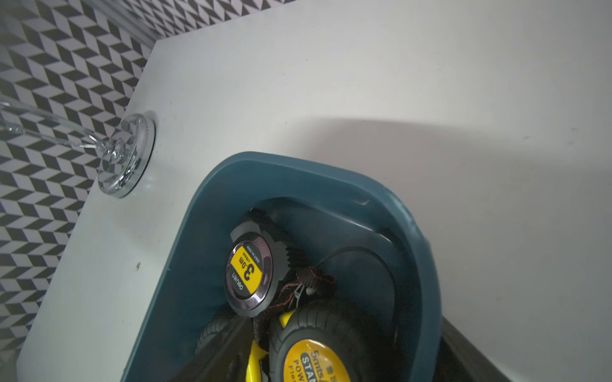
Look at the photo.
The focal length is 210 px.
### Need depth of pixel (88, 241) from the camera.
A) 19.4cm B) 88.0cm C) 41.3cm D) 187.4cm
C

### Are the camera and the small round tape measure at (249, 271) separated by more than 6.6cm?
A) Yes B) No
A

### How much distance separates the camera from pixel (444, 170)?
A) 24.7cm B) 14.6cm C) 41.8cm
B

